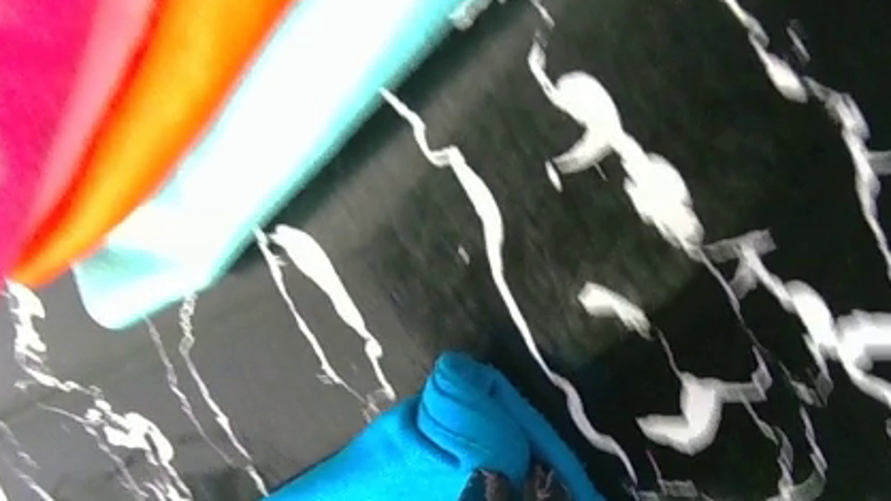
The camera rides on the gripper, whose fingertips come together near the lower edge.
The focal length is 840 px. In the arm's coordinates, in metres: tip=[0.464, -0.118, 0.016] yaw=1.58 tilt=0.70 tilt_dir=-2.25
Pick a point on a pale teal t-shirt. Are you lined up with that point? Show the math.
Pale teal t-shirt: pixel (369, 41)
Going straight down, the gripper lands at: (533, 463)
Error right in the image ≈ -0.015 m
Error up in the image ≈ 0.073 m
Image right, in the arm's axes = (cos(yaw), sin(yaw)) = (cos(1.58), sin(1.58)) = (-0.009, 1.000)
Image up, in the arm's axes = (-sin(yaw), cos(yaw)) = (-1.000, -0.009)
Move = error right * image right + error up * image up = -0.015 * (-0.009, 1.000) + 0.073 * (-1.000, -0.009) = (-0.073, -0.016) m
Goal = tip + move = (0.464, -0.118) + (-0.073, -0.016) = (0.391, -0.134) m
Distance to move = sqrt((-0.073)^2 + (-0.016)^2) = 0.075 m
Lined up (within 0.02 m)? 0.075 >= 0.02, so no
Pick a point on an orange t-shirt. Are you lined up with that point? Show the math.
Orange t-shirt: pixel (241, 20)
Going straight down, the gripper lands at: (533, 463)
Error right in the image ≈ -0.022 m
Error up in the image ≈ 0.077 m
Image right, in the arm's axes = (cos(yaw), sin(yaw)) = (cos(1.58), sin(1.58)) = (-0.009, 1.000)
Image up, in the arm's axes = (-sin(yaw), cos(yaw)) = (-1.000, -0.009)
Move = error right * image right + error up * image up = -0.022 * (-0.009, 1.000) + 0.077 * (-1.000, -0.009) = (-0.077, -0.023) m
Goal = tip + move = (0.464, -0.118) + (-0.077, -0.023) = (0.387, -0.141) m
Distance to move = sqrt((-0.077)^2 + (-0.023)^2) = 0.080 m
Lined up (within 0.02 m)? 0.080 >= 0.02, so no
